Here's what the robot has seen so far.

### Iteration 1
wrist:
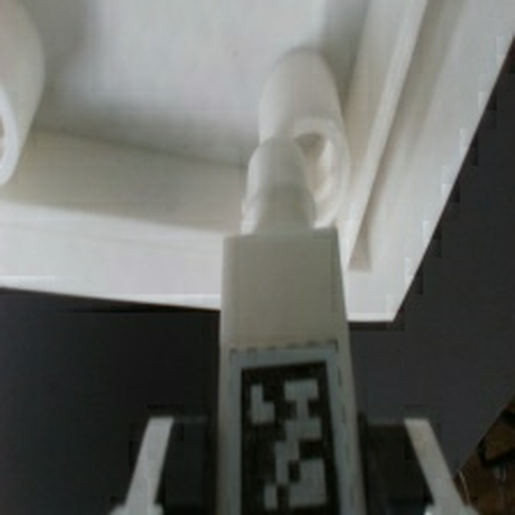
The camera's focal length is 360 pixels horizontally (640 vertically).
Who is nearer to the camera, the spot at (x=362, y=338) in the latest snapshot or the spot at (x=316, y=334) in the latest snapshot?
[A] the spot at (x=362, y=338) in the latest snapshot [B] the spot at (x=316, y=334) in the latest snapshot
[B] the spot at (x=316, y=334) in the latest snapshot
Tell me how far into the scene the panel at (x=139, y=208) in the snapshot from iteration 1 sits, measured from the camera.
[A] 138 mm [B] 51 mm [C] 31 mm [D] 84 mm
[A] 138 mm

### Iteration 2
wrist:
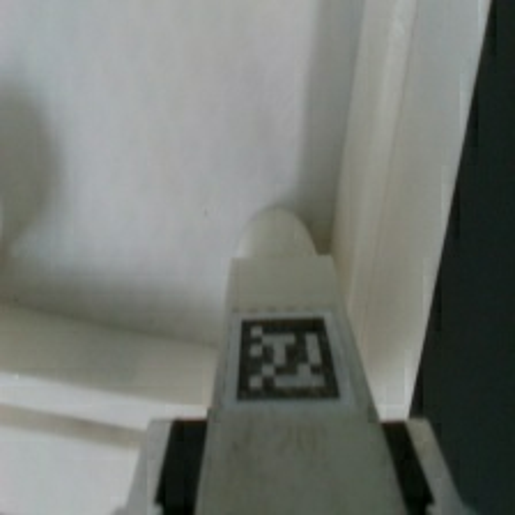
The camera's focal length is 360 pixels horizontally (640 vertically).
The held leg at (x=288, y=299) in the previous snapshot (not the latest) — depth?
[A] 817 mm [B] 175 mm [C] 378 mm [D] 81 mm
[D] 81 mm
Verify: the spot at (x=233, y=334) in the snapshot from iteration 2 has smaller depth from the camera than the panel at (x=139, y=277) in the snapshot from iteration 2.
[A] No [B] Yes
[B] Yes
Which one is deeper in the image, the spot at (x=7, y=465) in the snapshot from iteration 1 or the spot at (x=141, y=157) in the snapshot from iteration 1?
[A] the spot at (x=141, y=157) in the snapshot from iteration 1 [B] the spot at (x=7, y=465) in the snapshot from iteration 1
[B] the spot at (x=7, y=465) in the snapshot from iteration 1
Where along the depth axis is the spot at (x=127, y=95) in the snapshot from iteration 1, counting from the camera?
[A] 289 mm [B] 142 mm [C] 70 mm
[B] 142 mm
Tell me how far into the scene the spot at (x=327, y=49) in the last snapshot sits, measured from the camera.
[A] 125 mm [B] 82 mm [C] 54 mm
[A] 125 mm
